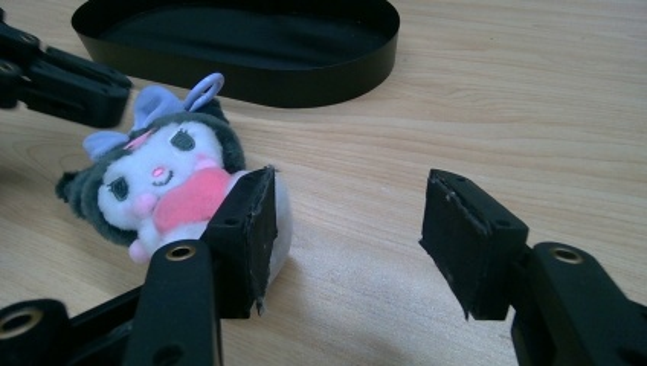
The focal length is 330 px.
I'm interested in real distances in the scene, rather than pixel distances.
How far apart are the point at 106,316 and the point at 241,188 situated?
1.62 inches

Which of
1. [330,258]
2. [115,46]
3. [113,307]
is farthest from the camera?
[115,46]

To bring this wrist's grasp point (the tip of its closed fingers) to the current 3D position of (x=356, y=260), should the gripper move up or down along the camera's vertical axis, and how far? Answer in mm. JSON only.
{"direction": "down", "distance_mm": 29}

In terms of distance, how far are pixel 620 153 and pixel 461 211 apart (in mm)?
180

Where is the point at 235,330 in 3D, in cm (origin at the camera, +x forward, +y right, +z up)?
(13.4, -3.5, -6.0)

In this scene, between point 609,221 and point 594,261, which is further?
point 609,221

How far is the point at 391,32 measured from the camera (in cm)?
28.0

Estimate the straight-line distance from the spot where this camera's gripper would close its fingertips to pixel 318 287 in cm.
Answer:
5.2

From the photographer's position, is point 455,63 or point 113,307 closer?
point 113,307

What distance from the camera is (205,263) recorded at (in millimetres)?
64

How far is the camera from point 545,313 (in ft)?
0.195

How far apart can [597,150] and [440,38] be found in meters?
0.160

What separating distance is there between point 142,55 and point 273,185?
21.6cm

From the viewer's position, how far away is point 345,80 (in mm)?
224

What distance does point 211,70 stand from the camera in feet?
0.768

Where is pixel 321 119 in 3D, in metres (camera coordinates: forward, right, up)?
(0.225, -0.001, 0.043)

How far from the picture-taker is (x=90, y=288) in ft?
0.487

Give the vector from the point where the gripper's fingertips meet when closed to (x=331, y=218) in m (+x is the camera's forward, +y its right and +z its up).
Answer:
(0.057, -0.004, -0.012)

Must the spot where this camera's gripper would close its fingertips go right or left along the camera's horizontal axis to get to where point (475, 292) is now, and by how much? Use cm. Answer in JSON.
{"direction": "right", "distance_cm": 2.6}

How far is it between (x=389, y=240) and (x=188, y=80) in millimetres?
193

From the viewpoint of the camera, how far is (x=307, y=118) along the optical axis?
0.742 feet

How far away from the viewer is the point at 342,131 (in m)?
0.215

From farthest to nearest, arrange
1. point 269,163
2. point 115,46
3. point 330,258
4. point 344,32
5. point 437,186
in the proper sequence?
point 344,32, point 115,46, point 269,163, point 330,258, point 437,186

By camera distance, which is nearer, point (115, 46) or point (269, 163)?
point (269, 163)

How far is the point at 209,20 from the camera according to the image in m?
0.337

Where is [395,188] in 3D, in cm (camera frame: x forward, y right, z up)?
(18.1, 4.0, -0.3)

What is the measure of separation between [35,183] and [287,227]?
0.552ft
